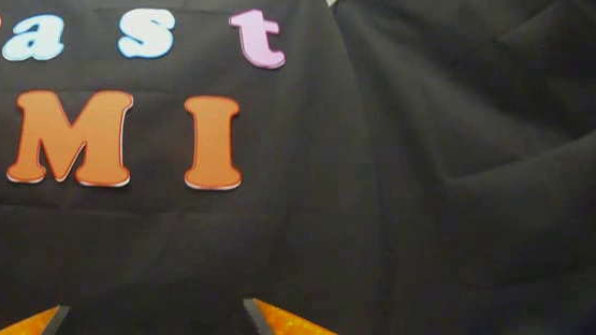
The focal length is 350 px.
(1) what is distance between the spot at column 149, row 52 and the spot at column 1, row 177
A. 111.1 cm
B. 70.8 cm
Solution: B
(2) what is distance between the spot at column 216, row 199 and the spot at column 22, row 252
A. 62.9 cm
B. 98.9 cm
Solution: A
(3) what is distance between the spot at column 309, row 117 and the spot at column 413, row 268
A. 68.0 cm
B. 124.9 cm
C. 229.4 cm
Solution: A
